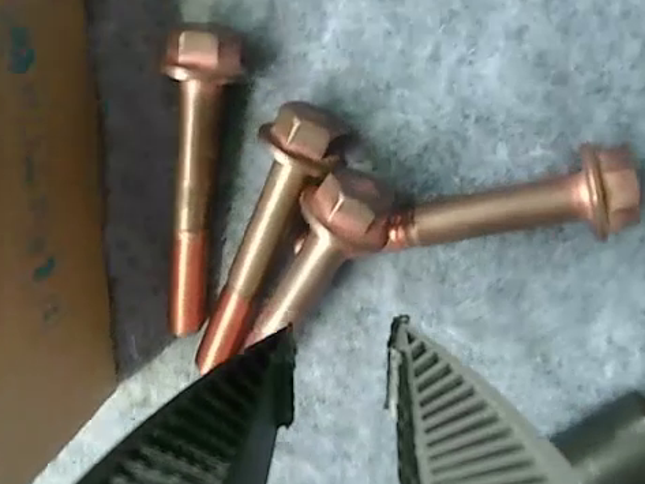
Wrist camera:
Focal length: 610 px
[INFO] camera range to the spot at (44, 34): 5 in
[INFO] camera depth of the loose bolts near (306, 210): 5 in
[INFO] depth reading for the spot at (467, 56): 5 in
[INFO] camera-nearest of the crosswise bolt near (509, 207) and the spot at (112, 416): The crosswise bolt near (509, 207)
[INFO] depth at the spot at (615, 107): 5 in
[INFO] the spot at (15, 258) camera range: 5 in
[INFO] the crosswise bolt near (509, 207)–the spot at (22, 134) distance: 4 in
[INFO] depth reading for the spot at (22, 134): 5 in
